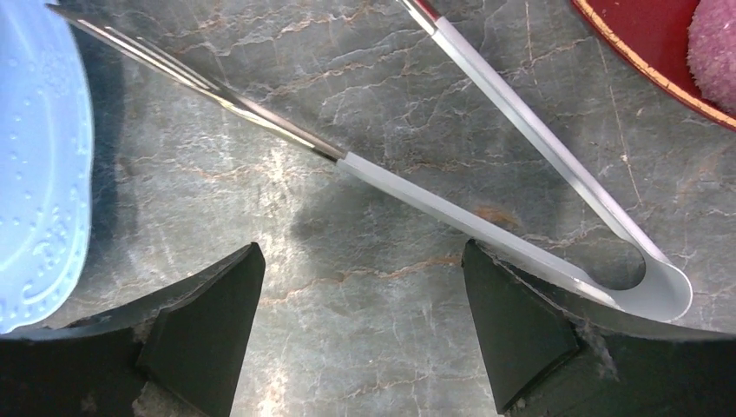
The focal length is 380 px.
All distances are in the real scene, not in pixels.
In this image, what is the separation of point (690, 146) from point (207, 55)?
0.632ft

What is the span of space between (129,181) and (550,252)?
0.193m

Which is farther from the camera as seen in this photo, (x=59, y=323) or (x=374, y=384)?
(x=59, y=323)

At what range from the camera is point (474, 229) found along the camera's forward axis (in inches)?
6.04

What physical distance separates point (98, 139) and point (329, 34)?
4.74 inches

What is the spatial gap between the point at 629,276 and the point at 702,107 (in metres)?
0.071

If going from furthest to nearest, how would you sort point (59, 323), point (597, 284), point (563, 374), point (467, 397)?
point (59, 323) > point (467, 397) > point (597, 284) > point (563, 374)

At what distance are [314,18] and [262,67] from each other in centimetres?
2.9

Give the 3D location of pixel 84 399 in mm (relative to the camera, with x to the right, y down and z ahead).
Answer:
(-45, 30, 59)

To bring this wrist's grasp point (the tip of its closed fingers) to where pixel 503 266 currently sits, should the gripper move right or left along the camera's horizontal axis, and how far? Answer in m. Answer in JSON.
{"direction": "right", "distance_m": 0.044}

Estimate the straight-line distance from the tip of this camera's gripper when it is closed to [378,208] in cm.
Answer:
2.2

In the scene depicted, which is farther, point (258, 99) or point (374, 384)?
point (374, 384)

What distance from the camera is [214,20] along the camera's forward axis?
154mm

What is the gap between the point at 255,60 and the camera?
156mm

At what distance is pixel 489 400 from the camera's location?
0.173 meters

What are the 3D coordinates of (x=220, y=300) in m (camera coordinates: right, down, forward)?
(-0.042, 0.026, 0.106)

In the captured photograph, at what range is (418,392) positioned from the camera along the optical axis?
0.584ft

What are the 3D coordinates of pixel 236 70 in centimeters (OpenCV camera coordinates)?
(-5.5, -5.9, 15.8)

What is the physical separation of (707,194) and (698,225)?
0.040 feet

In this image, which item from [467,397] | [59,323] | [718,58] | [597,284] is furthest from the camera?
[59,323]

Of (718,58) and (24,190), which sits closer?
(718,58)

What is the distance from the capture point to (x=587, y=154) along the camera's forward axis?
0.470 ft

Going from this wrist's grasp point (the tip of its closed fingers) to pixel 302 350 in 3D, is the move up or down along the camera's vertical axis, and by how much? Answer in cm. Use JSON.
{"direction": "down", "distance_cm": 5.2}

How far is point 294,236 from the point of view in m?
0.170

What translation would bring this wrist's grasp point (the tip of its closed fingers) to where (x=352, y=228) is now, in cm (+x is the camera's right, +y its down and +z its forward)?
(-0.4, -0.8, 1.6)

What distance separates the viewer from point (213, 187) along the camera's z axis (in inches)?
6.74

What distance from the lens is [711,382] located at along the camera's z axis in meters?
0.048
